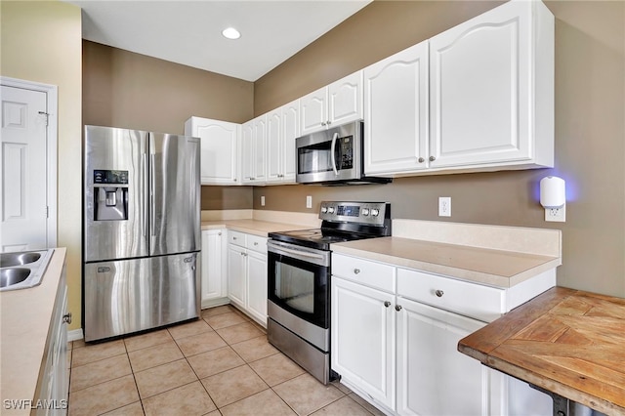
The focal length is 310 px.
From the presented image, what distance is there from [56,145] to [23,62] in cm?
65

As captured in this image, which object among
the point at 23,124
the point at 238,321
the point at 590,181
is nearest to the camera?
the point at 590,181

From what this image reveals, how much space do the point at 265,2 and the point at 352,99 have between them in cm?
115

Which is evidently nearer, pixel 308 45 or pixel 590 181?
pixel 590 181

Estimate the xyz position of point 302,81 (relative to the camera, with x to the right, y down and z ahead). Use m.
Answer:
(-0.11, -1.34, 3.35)

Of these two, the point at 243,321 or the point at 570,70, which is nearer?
the point at 570,70

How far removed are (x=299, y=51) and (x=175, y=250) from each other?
7.89ft

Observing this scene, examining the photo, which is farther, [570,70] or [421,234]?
[421,234]

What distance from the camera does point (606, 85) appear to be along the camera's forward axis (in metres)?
1.42

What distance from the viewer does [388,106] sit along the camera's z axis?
1.96 metres

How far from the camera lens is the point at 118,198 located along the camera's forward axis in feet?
8.76

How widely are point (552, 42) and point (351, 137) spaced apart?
116 cm

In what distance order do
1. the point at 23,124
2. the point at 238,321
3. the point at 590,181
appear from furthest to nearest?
the point at 238,321
the point at 23,124
the point at 590,181

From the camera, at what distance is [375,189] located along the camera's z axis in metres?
2.49

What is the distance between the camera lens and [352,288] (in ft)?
6.02

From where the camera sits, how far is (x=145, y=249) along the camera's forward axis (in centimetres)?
279

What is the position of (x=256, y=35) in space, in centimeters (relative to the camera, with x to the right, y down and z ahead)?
(-54, -167, 305)

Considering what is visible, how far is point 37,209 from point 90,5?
171 centimetres

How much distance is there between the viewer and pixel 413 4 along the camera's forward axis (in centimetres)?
222

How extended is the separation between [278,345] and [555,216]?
202cm

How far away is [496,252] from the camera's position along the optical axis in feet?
5.50

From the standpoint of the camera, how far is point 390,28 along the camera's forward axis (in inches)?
94.4

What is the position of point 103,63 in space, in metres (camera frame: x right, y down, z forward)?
(-2.13, -1.46, 3.20)
